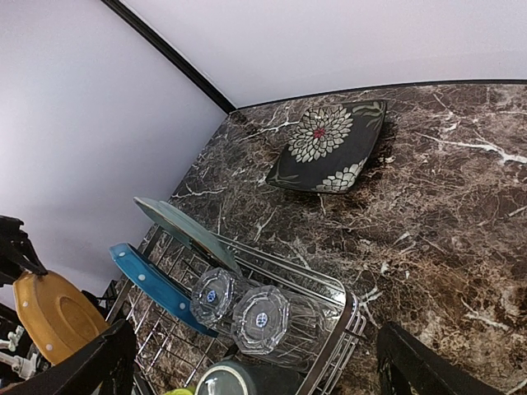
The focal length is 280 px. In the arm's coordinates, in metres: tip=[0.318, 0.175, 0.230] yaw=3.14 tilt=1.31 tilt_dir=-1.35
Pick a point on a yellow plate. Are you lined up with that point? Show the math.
Yellow plate: pixel (61, 321)
Spot straight below the gripper: (398, 374)
Offset right in the picture ≈ -0.262 m
Offset up in the picture ≈ 0.042 m
Picture right, in the arm's axes = (cos(yaw), sin(yaw)) = (cos(3.14), sin(3.14)) = (-1.000, 0.002)
Picture up, in the arm's axes = (-sin(yaw), cos(yaw)) = (-0.002, -1.000)
Move = offset right × picture right + offset up × picture up = -0.262 × (-1.000, 0.002) + 0.042 × (-0.002, -1.000) = (0.262, -0.043) m
Goal = tip + move = (0.318, 0.175) + (0.262, -0.043) = (0.580, 0.132) m
Distance to move = √(0.262² + (-0.043)²) = 0.266 m
Lined up (within 0.02 m)? 0.266 ≥ 0.02, so no
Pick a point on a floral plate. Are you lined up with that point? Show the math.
Floral plate: pixel (324, 155)
Spot straight below the gripper: (398, 374)
Offset right in the picture ≈ -0.023 m
Offset up in the picture ≈ 0.353 m
Picture right, in the arm's axes = (cos(yaw), sin(yaw)) = (cos(3.14), sin(3.14)) = (-1.000, 0.002)
Picture up, in the arm's axes = (-sin(yaw), cos(yaw)) = (-0.002, -1.000)
Move = offset right × picture right + offset up × picture up = -0.023 × (-1.000, 0.002) + 0.353 × (-0.002, -1.000) = (0.022, -0.353) m
Goal = tip + move = (0.318, 0.175) + (0.022, -0.353) = (0.340, -0.178) m
Distance to move = √(0.022² + (-0.353)²) = 0.354 m
Lined up (within 0.02 m)? 0.354 ≥ 0.02, so no
